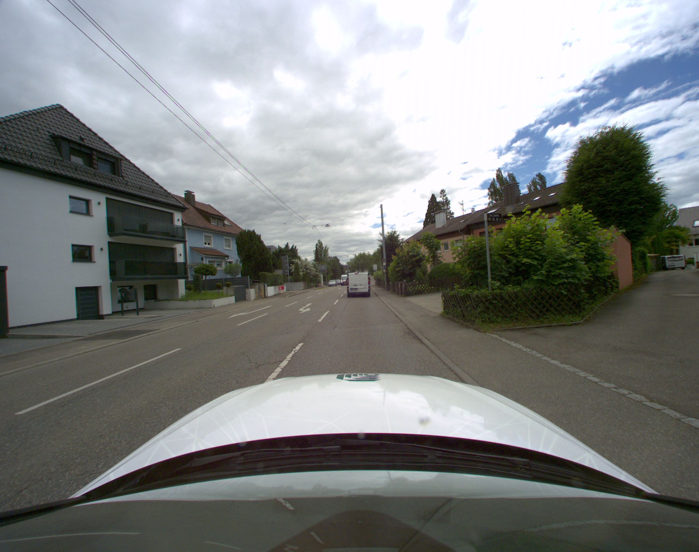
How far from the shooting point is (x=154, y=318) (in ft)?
41.0

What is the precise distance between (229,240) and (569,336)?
3398 cm

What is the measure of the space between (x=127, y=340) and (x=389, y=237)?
73.2 ft

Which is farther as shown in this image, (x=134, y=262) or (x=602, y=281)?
(x=134, y=262)

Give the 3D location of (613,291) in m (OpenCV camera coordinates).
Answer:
(10.10, 0.66, 10.20)

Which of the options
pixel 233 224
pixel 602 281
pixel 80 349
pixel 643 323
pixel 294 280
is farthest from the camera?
pixel 294 280

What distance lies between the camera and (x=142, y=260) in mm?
17570

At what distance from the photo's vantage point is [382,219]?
2612 cm

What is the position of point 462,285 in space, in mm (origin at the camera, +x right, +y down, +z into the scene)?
(3550, 338, 8552)

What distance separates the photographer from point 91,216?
1482 centimetres

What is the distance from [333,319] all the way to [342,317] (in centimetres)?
59

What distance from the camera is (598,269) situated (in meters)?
8.68

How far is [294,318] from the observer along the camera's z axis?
10077mm

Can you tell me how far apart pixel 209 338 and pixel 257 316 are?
4379 millimetres

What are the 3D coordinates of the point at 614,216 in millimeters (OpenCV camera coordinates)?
(16497, -3613, 16575)

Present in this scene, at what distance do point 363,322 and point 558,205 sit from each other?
22.1 metres

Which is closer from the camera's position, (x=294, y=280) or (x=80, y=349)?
(x=80, y=349)

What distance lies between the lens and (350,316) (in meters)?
10.4

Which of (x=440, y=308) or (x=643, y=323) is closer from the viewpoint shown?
(x=643, y=323)

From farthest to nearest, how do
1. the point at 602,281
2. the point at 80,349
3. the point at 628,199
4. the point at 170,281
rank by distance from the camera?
the point at 170,281 > the point at 628,199 > the point at 602,281 > the point at 80,349

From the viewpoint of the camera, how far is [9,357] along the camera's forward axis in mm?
6460

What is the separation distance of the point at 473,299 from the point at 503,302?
701 mm

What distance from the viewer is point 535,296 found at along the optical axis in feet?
22.1
